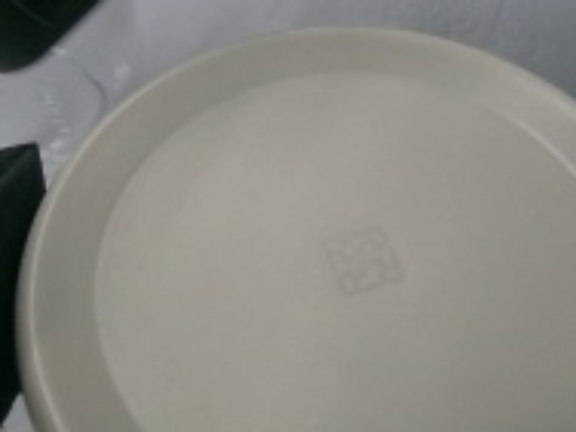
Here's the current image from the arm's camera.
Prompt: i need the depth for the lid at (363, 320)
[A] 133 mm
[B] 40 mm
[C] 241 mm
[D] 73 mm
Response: [D] 73 mm

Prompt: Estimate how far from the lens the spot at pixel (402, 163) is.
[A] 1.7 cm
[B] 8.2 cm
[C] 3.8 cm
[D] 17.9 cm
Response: [B] 8.2 cm

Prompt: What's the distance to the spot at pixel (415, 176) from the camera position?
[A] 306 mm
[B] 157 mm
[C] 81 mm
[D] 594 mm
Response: [C] 81 mm

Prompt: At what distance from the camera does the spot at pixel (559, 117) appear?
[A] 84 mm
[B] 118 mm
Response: [A] 84 mm

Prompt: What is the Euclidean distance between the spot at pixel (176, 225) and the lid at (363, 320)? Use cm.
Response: 2.4 cm

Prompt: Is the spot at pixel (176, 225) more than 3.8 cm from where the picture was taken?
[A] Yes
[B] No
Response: [A] Yes

